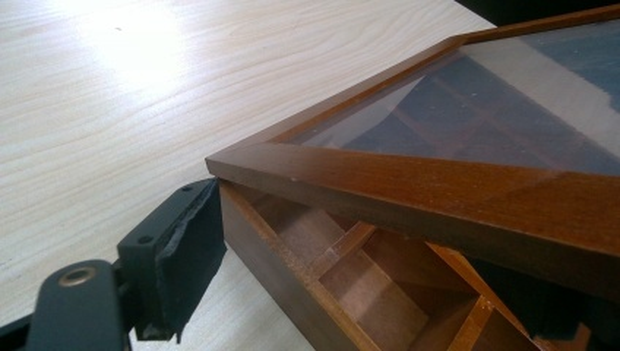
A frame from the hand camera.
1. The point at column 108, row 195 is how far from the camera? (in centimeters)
19.4
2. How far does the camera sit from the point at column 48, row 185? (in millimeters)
190
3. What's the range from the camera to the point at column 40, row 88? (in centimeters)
22.9
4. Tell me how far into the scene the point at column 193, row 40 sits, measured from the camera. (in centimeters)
30.0
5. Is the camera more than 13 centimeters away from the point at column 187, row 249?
No.
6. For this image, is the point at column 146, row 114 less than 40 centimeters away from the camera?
Yes.
